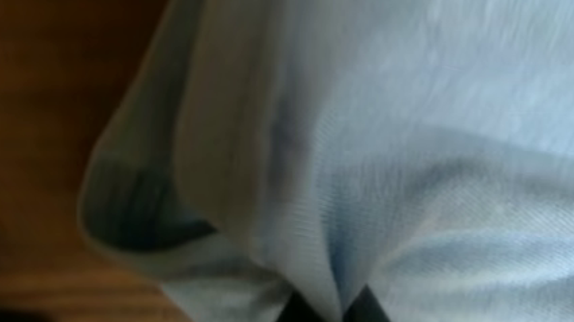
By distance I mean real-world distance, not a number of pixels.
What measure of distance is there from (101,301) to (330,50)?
3.01 inches

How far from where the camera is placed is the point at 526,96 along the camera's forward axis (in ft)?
0.296

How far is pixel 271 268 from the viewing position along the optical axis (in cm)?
9.6

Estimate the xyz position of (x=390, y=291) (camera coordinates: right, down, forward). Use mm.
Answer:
(26, 32, 108)

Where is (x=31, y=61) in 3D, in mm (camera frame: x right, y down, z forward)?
(-47, -19, 86)

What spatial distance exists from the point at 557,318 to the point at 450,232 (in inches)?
1.76

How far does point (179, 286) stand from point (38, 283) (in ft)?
0.102

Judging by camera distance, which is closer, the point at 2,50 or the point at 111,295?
the point at 2,50

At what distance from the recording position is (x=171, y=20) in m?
0.083

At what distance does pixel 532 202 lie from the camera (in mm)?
98

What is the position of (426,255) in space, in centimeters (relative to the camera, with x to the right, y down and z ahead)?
(3.4, 2.3, 10.4)

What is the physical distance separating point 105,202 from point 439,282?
0.079 metres

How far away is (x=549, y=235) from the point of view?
0.335ft

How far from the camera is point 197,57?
8.5 cm

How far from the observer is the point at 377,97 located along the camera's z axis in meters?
0.091

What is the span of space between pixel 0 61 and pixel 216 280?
0.060 m

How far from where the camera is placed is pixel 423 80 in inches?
3.51

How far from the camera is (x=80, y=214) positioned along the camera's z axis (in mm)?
98
